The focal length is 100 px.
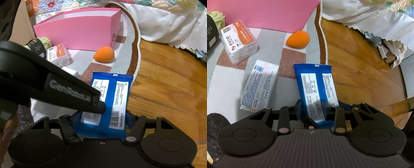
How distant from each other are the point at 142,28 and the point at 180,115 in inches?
13.35

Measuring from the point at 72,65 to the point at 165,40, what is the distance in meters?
0.385

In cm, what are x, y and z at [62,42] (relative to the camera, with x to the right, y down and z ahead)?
(-12.9, -15.0, 26.5)

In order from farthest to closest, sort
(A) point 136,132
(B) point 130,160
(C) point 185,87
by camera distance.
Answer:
(C) point 185,87 → (A) point 136,132 → (B) point 130,160

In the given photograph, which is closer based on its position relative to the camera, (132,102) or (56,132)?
(56,132)

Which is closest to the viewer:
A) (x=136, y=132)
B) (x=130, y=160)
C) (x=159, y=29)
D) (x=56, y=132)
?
(x=130, y=160)

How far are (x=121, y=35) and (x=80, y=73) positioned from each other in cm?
25.0

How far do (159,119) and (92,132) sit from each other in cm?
7.9

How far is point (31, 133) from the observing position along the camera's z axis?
5.0cm

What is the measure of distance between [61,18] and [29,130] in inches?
19.52

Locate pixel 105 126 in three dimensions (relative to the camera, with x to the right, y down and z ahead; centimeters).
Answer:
(0.4, 4.7, 11.3)

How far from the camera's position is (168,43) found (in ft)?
1.061

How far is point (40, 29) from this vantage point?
9.04 inches

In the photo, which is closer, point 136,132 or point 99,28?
point 136,132

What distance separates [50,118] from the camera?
15.2 centimetres

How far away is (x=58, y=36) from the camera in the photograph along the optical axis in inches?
9.79

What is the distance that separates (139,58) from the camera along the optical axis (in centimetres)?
25.2

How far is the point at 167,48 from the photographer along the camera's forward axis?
0.321m

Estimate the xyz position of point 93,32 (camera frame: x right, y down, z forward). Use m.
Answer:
(-0.022, -0.145, 0.219)

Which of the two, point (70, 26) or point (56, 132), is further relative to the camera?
point (70, 26)

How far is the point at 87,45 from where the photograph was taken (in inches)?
10.11

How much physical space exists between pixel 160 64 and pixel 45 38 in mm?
360

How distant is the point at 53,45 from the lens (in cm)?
28.2
